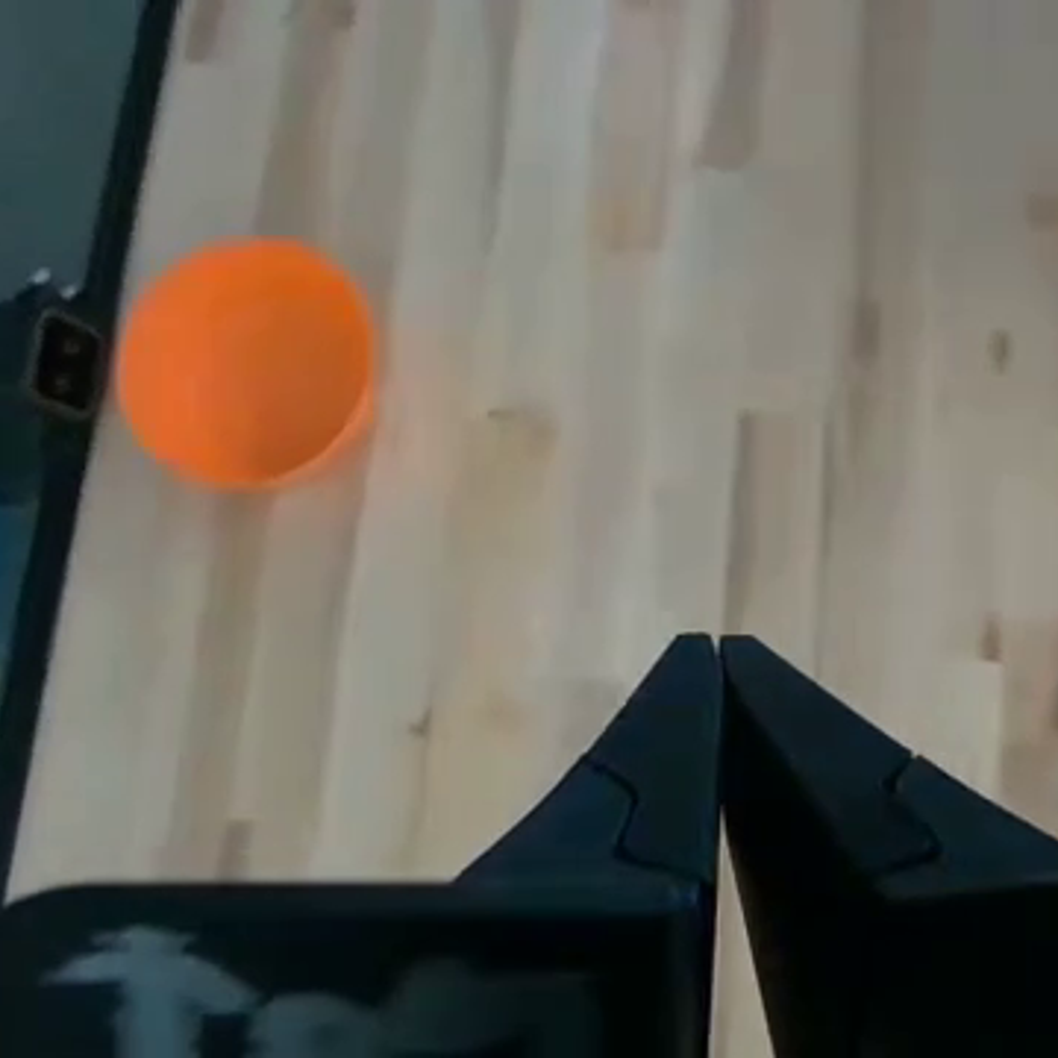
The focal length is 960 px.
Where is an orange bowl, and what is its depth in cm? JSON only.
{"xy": [248, 336], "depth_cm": 47.5}
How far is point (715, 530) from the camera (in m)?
0.46
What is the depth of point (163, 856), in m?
0.44
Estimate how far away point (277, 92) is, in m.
0.50
